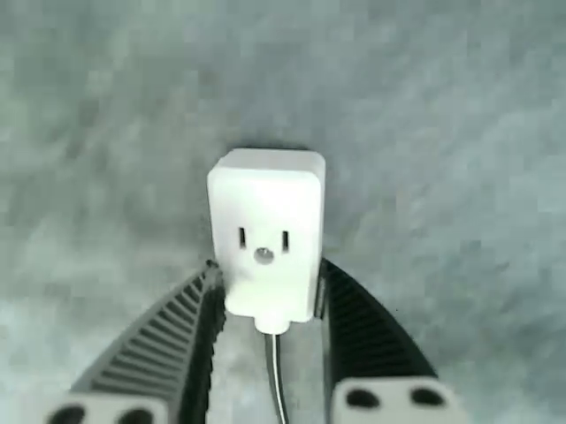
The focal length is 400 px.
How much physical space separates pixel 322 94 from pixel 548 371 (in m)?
0.123

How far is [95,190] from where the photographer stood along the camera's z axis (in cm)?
12.0

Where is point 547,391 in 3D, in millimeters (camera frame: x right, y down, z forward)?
(95, 64, 141)

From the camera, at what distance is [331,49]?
10.3 centimetres

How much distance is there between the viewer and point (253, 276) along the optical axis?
0.365 feet

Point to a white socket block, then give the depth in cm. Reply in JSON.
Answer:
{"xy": [266, 222], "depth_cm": 10.2}

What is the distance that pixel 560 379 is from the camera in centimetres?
13.9

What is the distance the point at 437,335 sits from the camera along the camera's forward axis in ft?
0.441

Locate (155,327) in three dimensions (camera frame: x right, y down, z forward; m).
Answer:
(-0.030, 0.027, 0.094)

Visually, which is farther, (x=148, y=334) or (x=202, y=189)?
(x=202, y=189)

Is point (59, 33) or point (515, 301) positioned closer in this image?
point (59, 33)

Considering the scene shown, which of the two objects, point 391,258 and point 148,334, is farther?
point 391,258

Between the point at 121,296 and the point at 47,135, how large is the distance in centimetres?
5.5

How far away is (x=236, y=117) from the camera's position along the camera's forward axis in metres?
0.110

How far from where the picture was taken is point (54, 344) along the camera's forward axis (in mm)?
143

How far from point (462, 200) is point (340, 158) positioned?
38mm

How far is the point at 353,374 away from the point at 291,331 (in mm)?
56

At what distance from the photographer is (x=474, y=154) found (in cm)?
11.1
